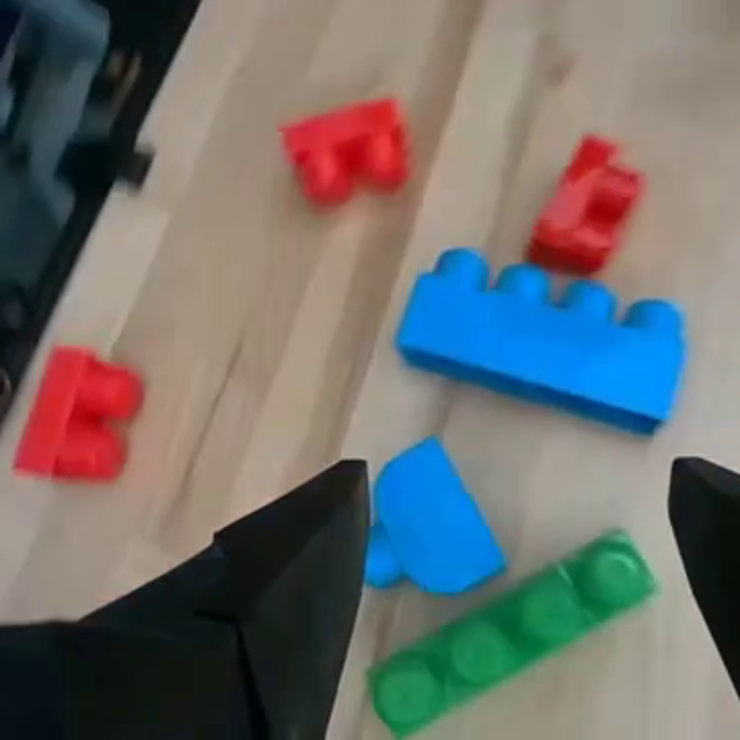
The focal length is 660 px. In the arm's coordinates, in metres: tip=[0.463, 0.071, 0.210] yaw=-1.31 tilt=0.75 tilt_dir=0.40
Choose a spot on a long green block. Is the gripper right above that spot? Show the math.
Long green block: pixel (506, 632)
Going straight down, the gripper lands at: (541, 574)
Gap right in the picture ≈ -0.014 m
Gap up in the picture ≈ -0.022 m
Picture right, in the arm's axes = (cos(yaw), sin(yaw)) = (cos(-1.31), sin(-1.31)) = (0.258, -0.966)
Picture up, in the arm's axes = (-sin(yaw), cos(yaw)) = (0.966, 0.258)
Move = gap right * picture right + gap up * picture up = -0.014 * (0.258, -0.966) + (-0.022) * (0.966, 0.258) = (-0.025, 0.008) m
New position = tip + move = (0.463, 0.071) + (-0.025, 0.008) = (0.438, 0.079) m
Distance to move = sqrt((-0.025)^2 + 0.008^2) = 0.026 m
Lined up (within 0.02 m)? 0.026 >= 0.02, so no
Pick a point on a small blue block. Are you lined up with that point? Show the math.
Small blue block: pixel (430, 523)
Going straight down, the gripper lands at: (541, 574)
Gap right in the picture ≈ -0.046 m
Gap up in the picture ≈ 0.021 m
Picture right, in the arm's axes = (cos(yaw), sin(yaw)) = (cos(-1.31), sin(-1.31)) = (0.258, -0.966)
Picture up, in the arm's axes = (-sin(yaw), cos(yaw)) = (0.966, 0.258)
Move = gap right * picture right + gap up * picture up = -0.046 * (0.258, -0.966) + 0.021 * (0.966, 0.258) = (0.008, 0.050) m
New position = tip + move = (0.463, 0.071) + (0.008, 0.050) = (0.471, 0.121) m
Distance to move = sqrt(0.008^2 + 0.050^2) = 0.051 m
Lined up (within 0.02 m)? 0.051 >= 0.02, so no
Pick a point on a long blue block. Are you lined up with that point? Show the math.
Long blue block: pixel (543, 342)
Going straight down, the gripper lands at: (541, 574)
Gap right in the picture ≈ 0.005 m
Gap up in the picture ≈ 0.101 m
Picture right, in the arm's axes = (cos(yaw), sin(yaw)) = (cos(-1.31), sin(-1.31)) = (0.258, -0.966)
Picture up, in the arm's axes = (-sin(yaw), cos(yaw)) = (0.966, 0.258)
Move = gap right * picture right + gap up * picture up = 0.005 * (0.258, -0.966) + 0.101 * (0.966, 0.258) = (0.099, 0.021) m
New position = tip + move = (0.463, 0.071) + (0.099, 0.021) = (0.562, 0.092) m
Distance to move = sqrt(0.099^2 + 0.021^2) = 0.101 m
Lined up (within 0.02 m)? 0.101 >= 0.02, so no
